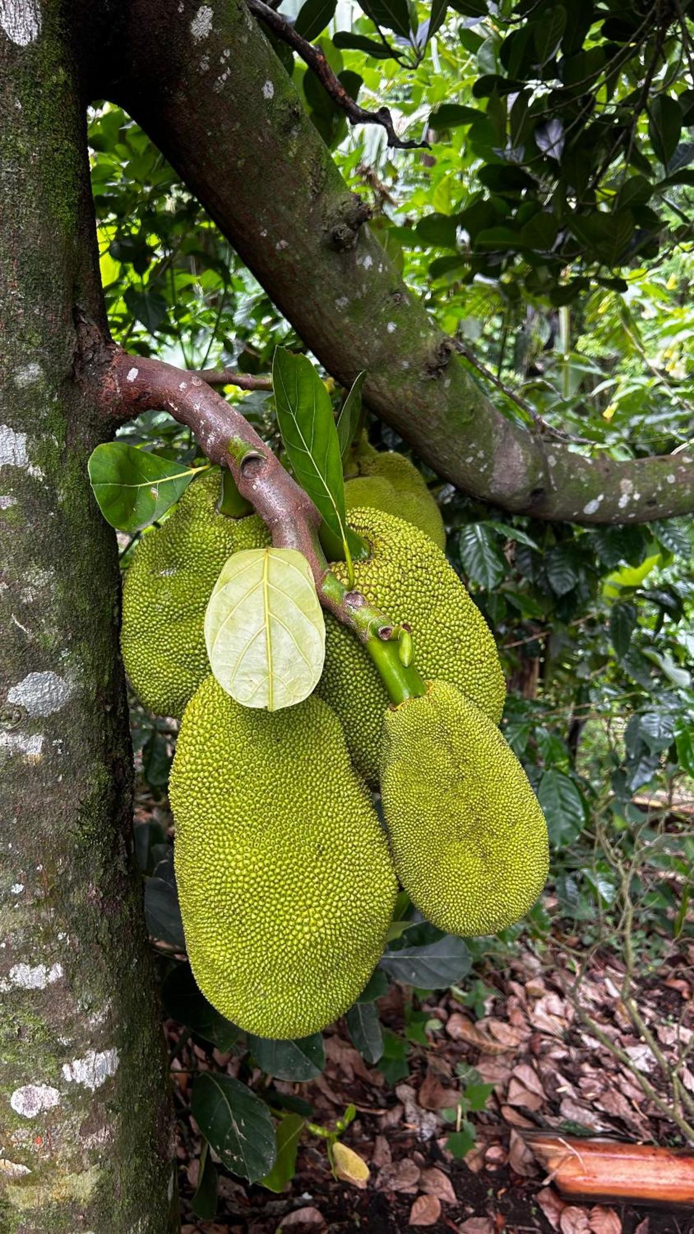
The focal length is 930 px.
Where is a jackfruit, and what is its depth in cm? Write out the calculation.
Position in the image: (276, 862)
Opposite edges: (211, 677), (305, 1035)
Apparent span = sqrt((305 - 211)**2 + (1035 - 677)**2) = 370 px
True span ~ 34.8 cm
Depth = focal length * true span / apparent span = 930 * 34.8 / 370 = 87.5 cm
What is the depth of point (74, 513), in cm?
87.4
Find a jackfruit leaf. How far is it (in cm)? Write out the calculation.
Position in the image: (313, 440)
Opposite edges: (283, 347), (347, 561)
Apparent span = sqrt((347 - 283)**2 + (561 - 347)**2) = 223 px
True span ~ 21.4 cm
Depth = focal length * true span / apparent span = 930 * 21.4 / 223 = 89.2 cm
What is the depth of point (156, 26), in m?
0.930
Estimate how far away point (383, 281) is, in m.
1.195
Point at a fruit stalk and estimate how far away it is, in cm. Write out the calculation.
Position in the image: (256, 486)
Opposite edges: (113, 345), (424, 688)
Apparent span = sqrt((424 - 113)**2 + (688 - 345)**2) = 463 px
True span ~ 45.7 cm
Depth = focal length * true span / apparent span = 930 * 45.7 / 463 = 91.8 cm
